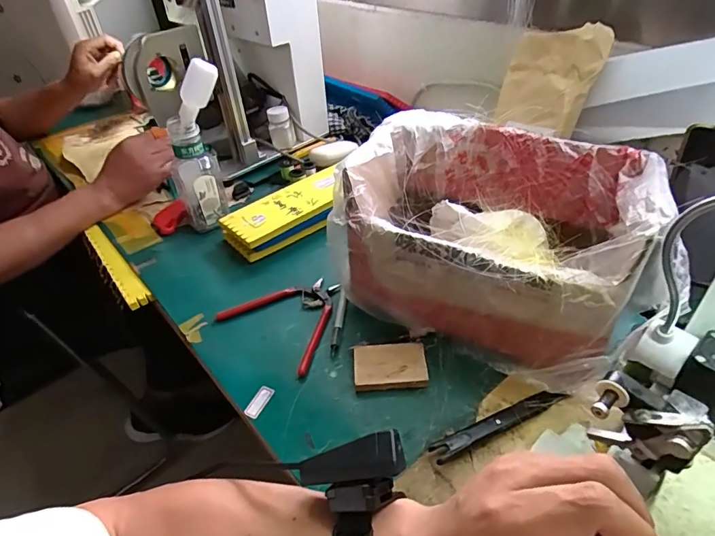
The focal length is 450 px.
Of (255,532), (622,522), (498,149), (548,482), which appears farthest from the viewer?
(498,149)

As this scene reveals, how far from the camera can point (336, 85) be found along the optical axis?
2.863 ft

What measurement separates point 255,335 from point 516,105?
50.2 cm

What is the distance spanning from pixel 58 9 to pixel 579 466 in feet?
4.568

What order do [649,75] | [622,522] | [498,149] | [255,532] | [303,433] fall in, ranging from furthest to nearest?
[649,75]
[498,149]
[303,433]
[255,532]
[622,522]

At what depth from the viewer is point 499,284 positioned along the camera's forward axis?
393 millimetres

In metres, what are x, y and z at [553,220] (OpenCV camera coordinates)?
(0.211, -0.051, 0.486)

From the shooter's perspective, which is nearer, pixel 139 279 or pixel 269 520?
pixel 269 520

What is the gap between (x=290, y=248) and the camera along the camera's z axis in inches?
24.83

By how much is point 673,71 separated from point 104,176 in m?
0.766

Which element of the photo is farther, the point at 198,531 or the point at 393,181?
the point at 393,181

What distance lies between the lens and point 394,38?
925 mm

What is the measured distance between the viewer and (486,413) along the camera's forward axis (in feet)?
1.371

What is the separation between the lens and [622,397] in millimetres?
282

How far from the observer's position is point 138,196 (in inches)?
26.85

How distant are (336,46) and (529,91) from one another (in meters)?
0.497

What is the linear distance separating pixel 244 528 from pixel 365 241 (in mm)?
263

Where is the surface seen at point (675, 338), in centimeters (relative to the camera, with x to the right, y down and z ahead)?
(24.3, 5.4, 34.5)

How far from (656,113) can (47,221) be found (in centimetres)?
81.6

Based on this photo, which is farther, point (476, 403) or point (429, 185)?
point (429, 185)

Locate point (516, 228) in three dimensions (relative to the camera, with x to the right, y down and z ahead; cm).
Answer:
(17.0, -4.3, 48.5)

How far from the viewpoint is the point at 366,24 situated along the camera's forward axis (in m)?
0.932

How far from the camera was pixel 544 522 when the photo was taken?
22.1cm
